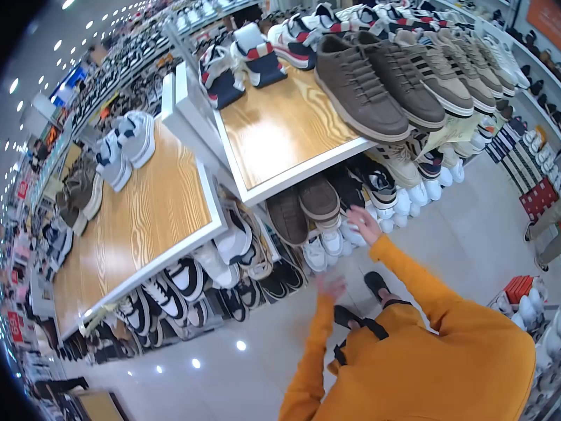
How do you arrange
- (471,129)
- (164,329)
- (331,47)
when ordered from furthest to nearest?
(164,329), (471,129), (331,47)

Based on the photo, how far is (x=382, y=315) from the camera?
0.56m

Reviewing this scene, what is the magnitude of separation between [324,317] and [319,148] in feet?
1.35

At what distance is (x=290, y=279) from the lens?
998 millimetres

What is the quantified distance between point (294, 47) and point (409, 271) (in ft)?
1.98

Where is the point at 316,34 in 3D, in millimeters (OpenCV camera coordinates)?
(67, -400, 362)

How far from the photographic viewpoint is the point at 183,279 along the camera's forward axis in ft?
1.87

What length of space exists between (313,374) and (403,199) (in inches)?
35.52

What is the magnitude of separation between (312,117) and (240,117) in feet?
0.54

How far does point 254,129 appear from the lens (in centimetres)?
42.6

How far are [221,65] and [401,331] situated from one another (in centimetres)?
73.9

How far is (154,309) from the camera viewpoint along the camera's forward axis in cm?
70.9

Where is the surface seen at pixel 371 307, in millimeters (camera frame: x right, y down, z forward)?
(580, 637, 1211)

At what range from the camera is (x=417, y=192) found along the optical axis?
92.4 cm

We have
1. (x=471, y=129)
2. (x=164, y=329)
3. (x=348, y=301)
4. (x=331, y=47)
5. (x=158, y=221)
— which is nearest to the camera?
(x=331, y=47)

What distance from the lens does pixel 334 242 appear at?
0.97m

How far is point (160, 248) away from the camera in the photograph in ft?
1.27

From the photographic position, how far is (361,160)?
27.25 inches

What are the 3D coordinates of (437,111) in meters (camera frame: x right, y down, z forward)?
(0.287, -0.193, 0.292)

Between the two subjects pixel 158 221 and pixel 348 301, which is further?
pixel 348 301

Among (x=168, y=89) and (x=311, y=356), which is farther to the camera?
(x=311, y=356)

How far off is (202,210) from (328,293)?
1.259 ft

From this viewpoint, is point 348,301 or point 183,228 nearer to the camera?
point 183,228
